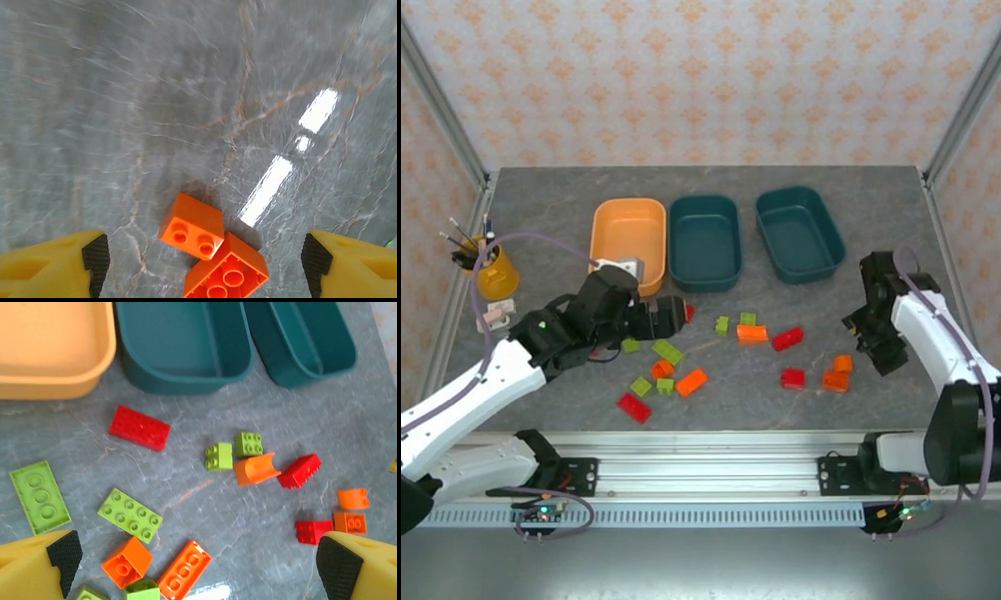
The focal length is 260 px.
**Is the distance from the camera to point 350,248 smaller than the distance from the camera to the grey marbled tabletop located at 123,88? (yes/no)**
Yes

**the small orange sloped plastic brick located at 190,227 further than 0.3 metres from cam
(yes/no)**
No

**What's the depth of point 310,93 in this frame? Round it.**
Roughly 0.14 metres from the viewpoint.

**Between the grey marbled tabletop located at 123,88 and point 381,88, what's the distance? Round it.**
That's roughly 0.15 metres.

**camera to point 381,88 distance pls
Round it.**
I'd say 0.14 metres.

**Quick check: how far is the square orange plastic brick located at 226,277 from the small orange sloped plastic brick located at 190,227? Round it.**
~0.05 metres

**If you stretched a string from point 225,270 straight to point 350,205, how long would it be? Round it.**
Estimated: 0.09 metres.

